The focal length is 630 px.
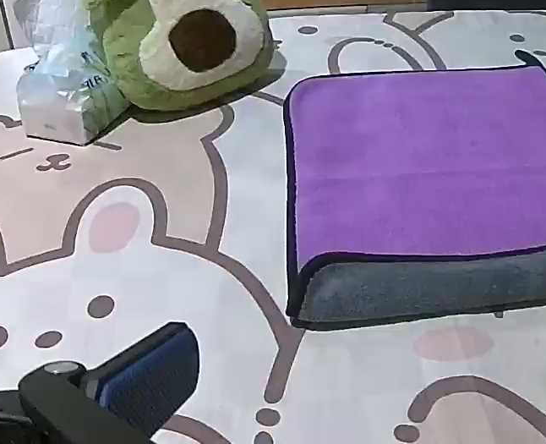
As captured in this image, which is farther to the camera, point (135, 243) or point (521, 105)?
point (521, 105)

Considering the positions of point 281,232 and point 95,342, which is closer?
point 95,342

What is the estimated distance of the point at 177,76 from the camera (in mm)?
591

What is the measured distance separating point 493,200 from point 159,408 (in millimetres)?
402

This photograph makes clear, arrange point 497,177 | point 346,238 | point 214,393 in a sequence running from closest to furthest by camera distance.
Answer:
point 214,393, point 346,238, point 497,177

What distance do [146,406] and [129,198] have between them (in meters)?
0.422

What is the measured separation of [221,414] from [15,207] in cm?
29.2

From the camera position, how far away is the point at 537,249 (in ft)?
1.357

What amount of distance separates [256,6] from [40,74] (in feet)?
0.752

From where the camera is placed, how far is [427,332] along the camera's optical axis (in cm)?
38.6

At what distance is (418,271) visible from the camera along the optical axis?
1.328 feet

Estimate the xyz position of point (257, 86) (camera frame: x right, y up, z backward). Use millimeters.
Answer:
(-19, 141, -658)

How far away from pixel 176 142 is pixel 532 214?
1.064 ft

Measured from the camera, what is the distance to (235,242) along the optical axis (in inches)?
18.60

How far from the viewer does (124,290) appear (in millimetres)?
443

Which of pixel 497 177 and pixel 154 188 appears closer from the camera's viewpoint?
pixel 497 177

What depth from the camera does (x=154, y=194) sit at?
528mm

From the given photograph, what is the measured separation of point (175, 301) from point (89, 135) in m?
0.238

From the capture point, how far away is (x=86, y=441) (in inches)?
3.13

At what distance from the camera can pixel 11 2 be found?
221.0cm

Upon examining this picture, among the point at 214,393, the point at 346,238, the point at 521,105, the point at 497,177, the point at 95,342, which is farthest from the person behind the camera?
the point at 521,105

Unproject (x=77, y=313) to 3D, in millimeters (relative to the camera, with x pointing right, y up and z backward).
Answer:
(-140, -64, -430)

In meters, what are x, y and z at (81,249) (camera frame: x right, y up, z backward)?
(-0.151, -0.022, -0.482)
